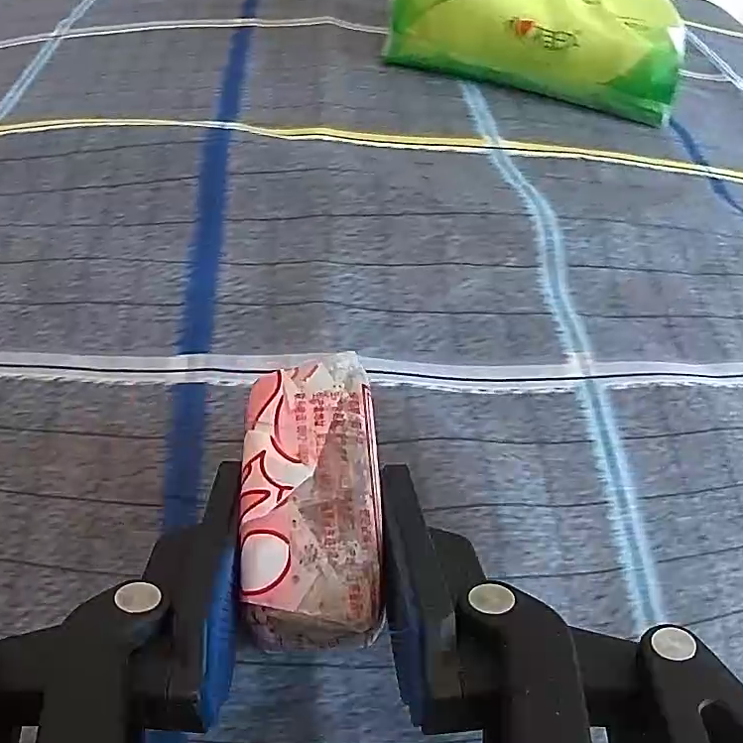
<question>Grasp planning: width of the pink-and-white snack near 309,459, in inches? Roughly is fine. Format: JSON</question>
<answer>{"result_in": 1}</answer>
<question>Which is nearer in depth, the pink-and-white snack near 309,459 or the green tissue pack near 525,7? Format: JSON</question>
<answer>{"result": "pink-and-white snack"}</answer>
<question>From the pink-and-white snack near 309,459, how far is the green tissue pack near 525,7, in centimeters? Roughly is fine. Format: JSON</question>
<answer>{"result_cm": 22}</answer>
